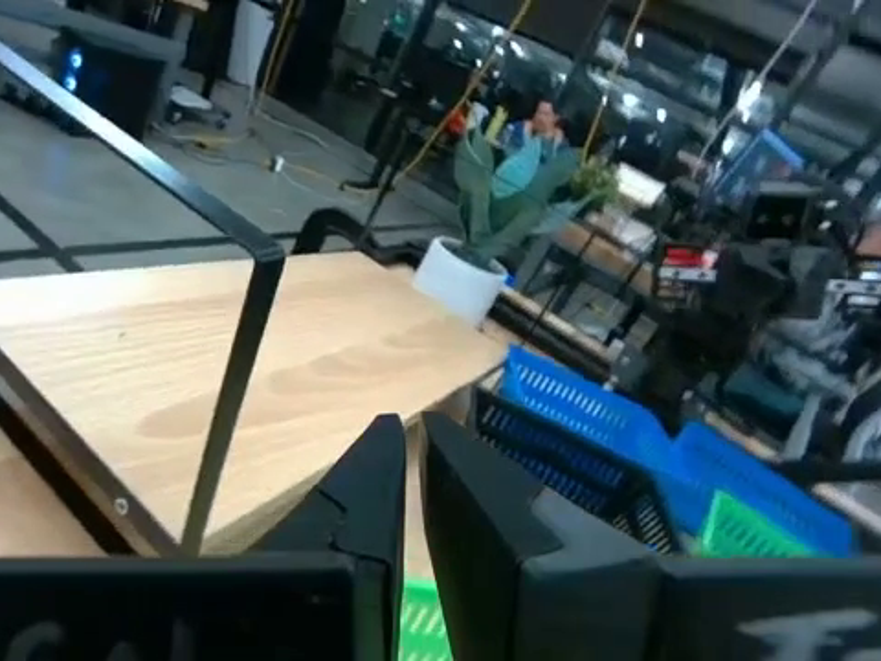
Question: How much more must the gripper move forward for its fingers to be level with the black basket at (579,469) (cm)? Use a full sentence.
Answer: The approach depth from the fingertips to the black basket at (579,469) is about 30.6 centimetres.

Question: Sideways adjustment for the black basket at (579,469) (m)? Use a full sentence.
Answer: The side offset from the fingertips to the black basket at (579,469) works out to 0.165 metres right.

